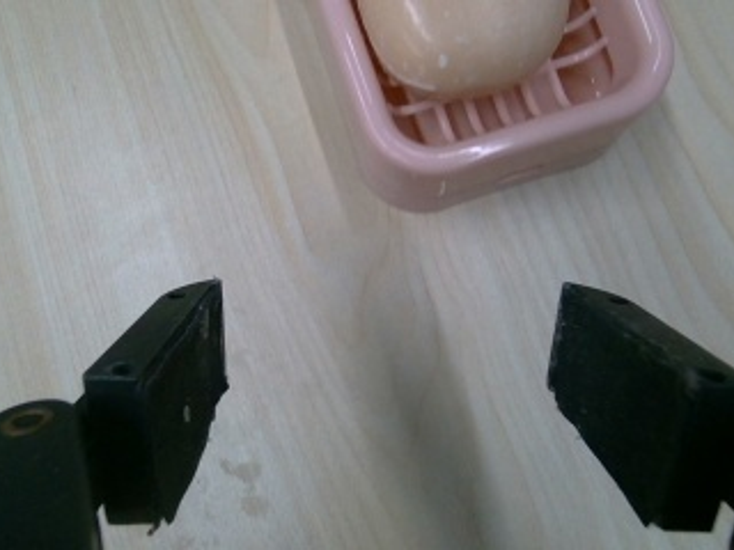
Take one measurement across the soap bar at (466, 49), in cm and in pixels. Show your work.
Actual size ~ 4.6 cm
Edges: (375, 49), (553, 49)
Size in the image = 553 - 375 = 178 px
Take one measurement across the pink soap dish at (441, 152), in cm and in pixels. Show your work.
Actual size ~ 7.9 cm
Edges: (345, 105), (647, 105)
Size in the image = 647 - 345 = 302 px
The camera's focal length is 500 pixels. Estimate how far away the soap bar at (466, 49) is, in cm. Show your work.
Distance = focal length * actual size / size in the image = 500 * 4.6 / 178 = 12.9 cm
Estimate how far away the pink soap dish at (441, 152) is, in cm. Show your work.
Distance = focal length * actual size / size in the image = 500 * 7.9 / 302 = 13.1 cm
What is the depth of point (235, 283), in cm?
16.2
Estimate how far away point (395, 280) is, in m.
0.16
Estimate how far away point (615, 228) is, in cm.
15.6
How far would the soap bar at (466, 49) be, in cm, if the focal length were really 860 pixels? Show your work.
Distance = focal length * actual size / size in the image = 860 * 4.6 / 178 = 22.2 cm
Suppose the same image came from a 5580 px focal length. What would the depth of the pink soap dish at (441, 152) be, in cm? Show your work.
Distance = focal length * actual size / size in the image = 5580 * 7.9 / 302 = 146.0 cm
